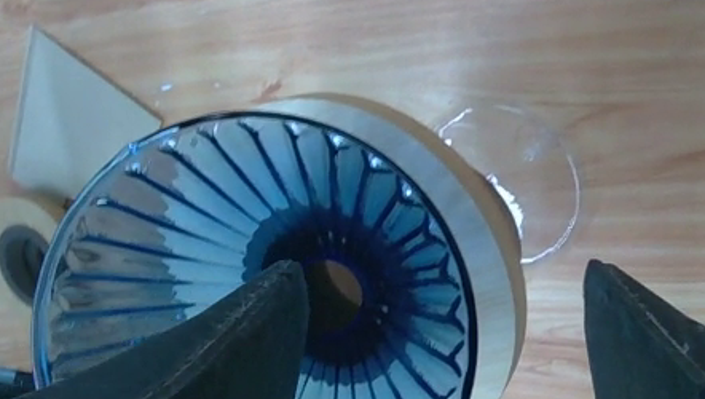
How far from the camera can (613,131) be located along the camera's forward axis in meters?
0.29

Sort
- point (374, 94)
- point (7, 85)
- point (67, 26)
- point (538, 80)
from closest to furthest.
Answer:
point (538, 80) < point (374, 94) < point (67, 26) < point (7, 85)

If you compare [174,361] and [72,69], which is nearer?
[174,361]

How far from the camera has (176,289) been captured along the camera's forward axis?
18.5 centimetres

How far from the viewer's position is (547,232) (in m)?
0.32

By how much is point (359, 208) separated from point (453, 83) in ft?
0.52

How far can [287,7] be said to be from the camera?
1.185 feet

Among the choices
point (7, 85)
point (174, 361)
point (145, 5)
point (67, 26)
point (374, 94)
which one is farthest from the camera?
point (7, 85)

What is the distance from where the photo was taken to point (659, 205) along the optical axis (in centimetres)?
29.1

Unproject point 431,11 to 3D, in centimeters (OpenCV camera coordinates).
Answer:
(3.8, -8.9, 32.2)

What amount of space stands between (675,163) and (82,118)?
1.182 ft

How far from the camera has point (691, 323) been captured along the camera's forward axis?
0.10m

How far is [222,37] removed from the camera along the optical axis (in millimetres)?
389

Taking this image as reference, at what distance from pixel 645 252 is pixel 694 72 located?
0.277ft

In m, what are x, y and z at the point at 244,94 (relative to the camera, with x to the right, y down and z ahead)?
(-0.058, -0.058, 0.392)

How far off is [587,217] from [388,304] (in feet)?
0.51

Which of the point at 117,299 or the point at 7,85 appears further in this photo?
the point at 7,85

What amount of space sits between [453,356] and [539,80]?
172 mm

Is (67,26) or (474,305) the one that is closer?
(474,305)

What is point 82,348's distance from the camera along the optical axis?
17.7 cm

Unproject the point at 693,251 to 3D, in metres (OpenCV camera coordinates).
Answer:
(0.152, 0.023, 0.288)

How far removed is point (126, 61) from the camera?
1.410 feet

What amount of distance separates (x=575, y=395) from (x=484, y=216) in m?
0.20
